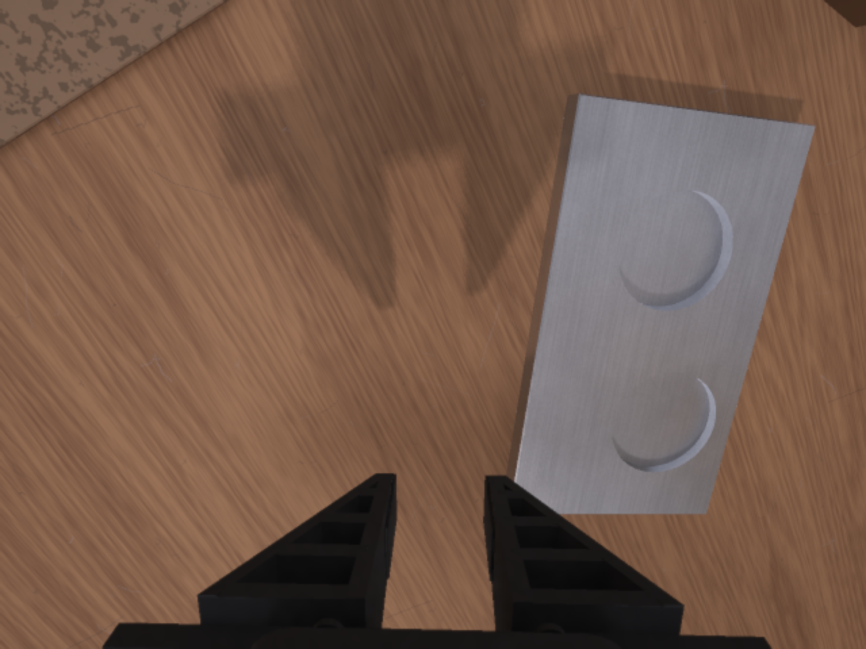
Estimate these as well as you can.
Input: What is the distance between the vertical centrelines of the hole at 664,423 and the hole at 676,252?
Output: Approx. 62 millimeters.
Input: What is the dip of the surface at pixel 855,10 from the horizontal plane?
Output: Approx. 90°.
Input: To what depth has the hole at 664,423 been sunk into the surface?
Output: Approx. 4 millimeters.
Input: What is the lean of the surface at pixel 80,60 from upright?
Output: Approx. 81°.
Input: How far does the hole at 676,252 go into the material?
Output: Approx. 5 millimeters.
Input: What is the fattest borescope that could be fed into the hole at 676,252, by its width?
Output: Approx. 39 millimeters.
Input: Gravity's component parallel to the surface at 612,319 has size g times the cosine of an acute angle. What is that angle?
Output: Approx. 90°.
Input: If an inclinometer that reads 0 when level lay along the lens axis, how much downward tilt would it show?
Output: Approx. 70°.
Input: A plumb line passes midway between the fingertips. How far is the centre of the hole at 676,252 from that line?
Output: Approx. 100 millimeters.
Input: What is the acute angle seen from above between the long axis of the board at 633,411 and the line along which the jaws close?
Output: Approx. 84°.
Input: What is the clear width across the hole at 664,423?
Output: Approx. 39 millimeters.
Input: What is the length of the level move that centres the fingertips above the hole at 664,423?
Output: Approx. 89 millimeters.
